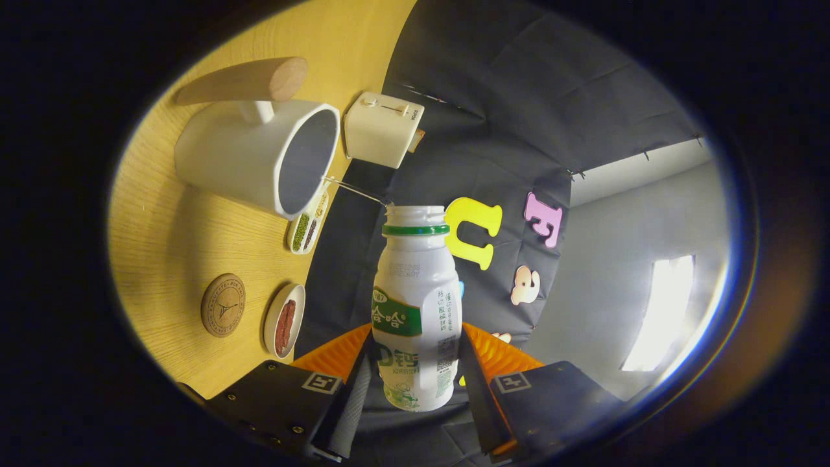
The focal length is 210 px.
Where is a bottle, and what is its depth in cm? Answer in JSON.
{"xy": [416, 294], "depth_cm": 10.1}
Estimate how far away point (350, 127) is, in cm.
41.9
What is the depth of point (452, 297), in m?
0.110
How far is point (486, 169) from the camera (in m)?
1.112
